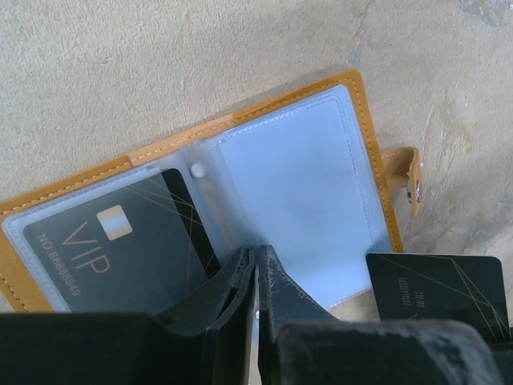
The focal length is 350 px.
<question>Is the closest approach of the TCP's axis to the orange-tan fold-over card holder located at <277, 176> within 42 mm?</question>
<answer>Yes</answer>
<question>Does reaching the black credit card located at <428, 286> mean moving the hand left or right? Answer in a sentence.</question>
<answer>In this image, the black credit card located at <428, 286> sits on the gripper's right.</answer>
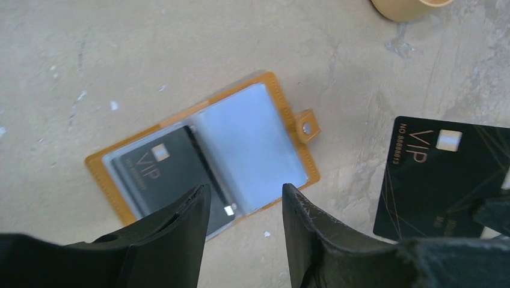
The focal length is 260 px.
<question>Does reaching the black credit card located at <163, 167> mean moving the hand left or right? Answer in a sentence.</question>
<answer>In this image, the black credit card located at <163, 167> sits on the gripper's left.</answer>
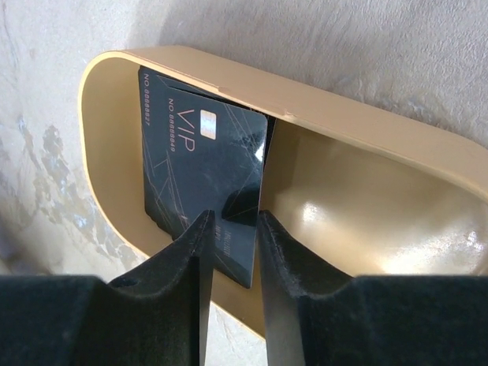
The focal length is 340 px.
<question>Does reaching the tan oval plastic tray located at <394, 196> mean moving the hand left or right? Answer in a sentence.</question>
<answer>In this image, the tan oval plastic tray located at <394, 196> sits on the gripper's right.</answer>
